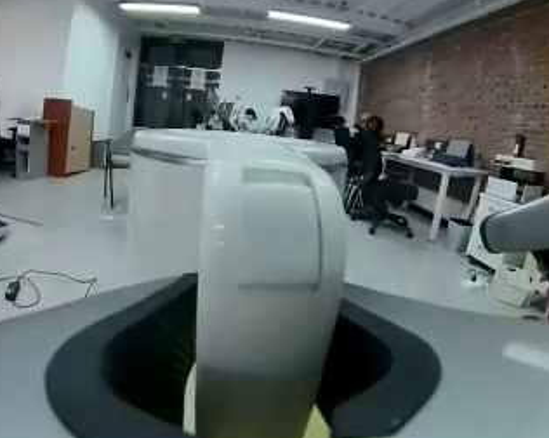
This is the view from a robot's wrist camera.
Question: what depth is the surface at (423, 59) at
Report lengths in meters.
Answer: 3.07 m

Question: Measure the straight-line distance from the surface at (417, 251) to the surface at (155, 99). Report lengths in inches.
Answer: 175 in

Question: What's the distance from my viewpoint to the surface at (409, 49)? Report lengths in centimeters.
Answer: 332 cm

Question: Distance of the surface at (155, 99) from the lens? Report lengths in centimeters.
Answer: 398 cm

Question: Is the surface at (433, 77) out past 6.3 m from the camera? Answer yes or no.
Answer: no

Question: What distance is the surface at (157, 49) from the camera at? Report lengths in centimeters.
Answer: 365 cm

